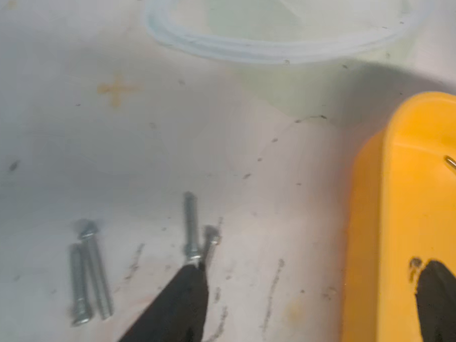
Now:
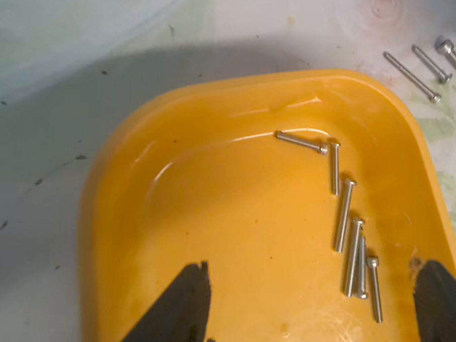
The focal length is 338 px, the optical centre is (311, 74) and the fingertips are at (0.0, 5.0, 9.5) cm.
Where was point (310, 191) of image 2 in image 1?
out of view
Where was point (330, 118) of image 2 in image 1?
out of view
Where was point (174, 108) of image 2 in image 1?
[429, 104]
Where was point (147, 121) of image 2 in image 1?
[412, 107]
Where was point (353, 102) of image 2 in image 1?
out of view
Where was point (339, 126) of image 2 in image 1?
out of view
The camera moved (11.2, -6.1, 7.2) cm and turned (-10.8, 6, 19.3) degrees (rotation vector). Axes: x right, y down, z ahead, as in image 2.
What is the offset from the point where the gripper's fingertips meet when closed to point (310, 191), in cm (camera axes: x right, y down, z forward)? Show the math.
In image 1: out of view, so can't triangulate
Depth by eye ~ 22.3 cm
Right of the camera ~ -0.1 cm
Down from the camera ~ 7.2 cm
From the fingertips = (right, down, depth) - fingertips = (-0.1, 7.2, 22.3) - (0.0, 5.0, 9.5) = (-0.1, 2.2, 12.8) cm
Is that point where the fingertips would close? no
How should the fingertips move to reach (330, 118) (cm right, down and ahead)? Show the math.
In image 1: out of view, so can't triangulate
Depth by eye ~ 23.2 cm
Right of the camera ~ 1.3 cm
Down from the camera ~ 2.8 cm
From the fingertips = (right, down, depth) - fingertips = (1.3, 2.8, 23.2) - (0.0, 5.0, 9.5) = (1.3, -2.2, 13.7) cm
Is that point where the fingertips would close? no
